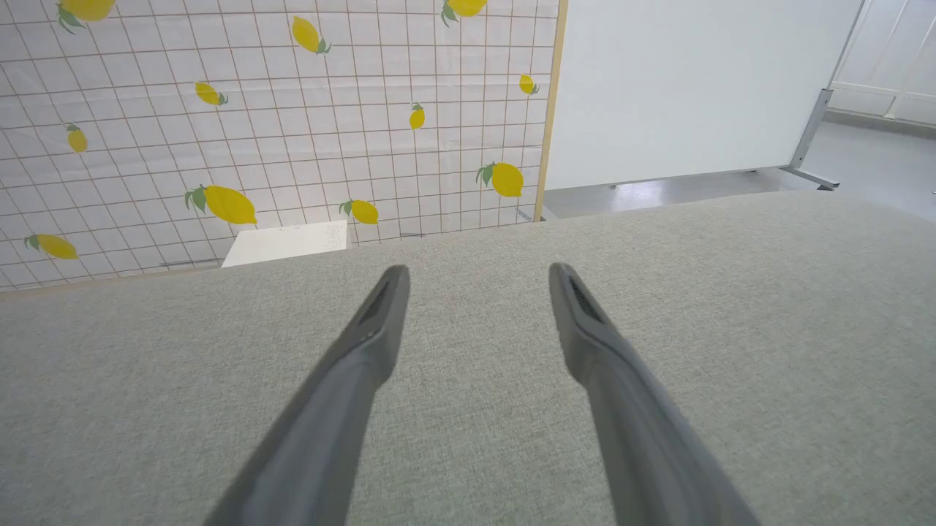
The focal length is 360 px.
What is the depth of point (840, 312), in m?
0.225
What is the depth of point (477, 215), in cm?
85.7
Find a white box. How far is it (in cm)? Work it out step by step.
Location: (284, 243)
Edges: (229, 249), (347, 231)
Apparent size = √((347 − 229)² + (249 − 231)²) = 119 px
Physical size ≈ 22.4 cm
Distance from the camera = focal length × physical size / apparent size = 360 × 22.4 / 119 = 67.8 cm
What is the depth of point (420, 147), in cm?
73.7
